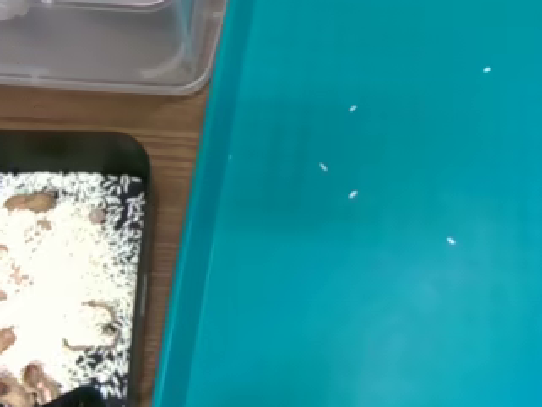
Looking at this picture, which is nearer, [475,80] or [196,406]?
[196,406]

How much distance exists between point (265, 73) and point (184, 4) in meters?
0.084

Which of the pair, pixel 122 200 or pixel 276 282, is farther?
pixel 122 200

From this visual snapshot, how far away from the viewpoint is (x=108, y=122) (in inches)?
15.41

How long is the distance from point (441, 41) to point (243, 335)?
0.249 metres

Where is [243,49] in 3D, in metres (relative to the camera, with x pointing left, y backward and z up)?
(0.017, -0.398, 0.107)

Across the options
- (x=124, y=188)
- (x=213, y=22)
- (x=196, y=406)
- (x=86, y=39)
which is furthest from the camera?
(x=213, y=22)

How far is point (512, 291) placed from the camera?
32.6cm

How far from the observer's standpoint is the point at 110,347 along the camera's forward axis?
33.3 cm

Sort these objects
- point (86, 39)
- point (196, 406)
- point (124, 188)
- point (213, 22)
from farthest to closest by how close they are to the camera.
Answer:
point (213, 22), point (124, 188), point (86, 39), point (196, 406)

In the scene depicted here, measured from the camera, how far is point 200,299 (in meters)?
0.340

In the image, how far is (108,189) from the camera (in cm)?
37.1

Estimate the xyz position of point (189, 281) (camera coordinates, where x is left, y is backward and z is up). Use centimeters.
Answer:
(4.6, -33.7, -4.6)

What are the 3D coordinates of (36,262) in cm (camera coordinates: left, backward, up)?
(13.3, -34.5, -3.5)

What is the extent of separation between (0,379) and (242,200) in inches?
6.54

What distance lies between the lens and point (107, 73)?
0.388m

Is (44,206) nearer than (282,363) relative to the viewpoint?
No

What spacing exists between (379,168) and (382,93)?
2.23 inches

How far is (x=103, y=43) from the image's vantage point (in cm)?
34.4

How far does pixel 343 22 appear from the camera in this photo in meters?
0.401

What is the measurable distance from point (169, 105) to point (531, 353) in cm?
28.7

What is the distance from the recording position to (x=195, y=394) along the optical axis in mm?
323

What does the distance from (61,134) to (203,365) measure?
158mm
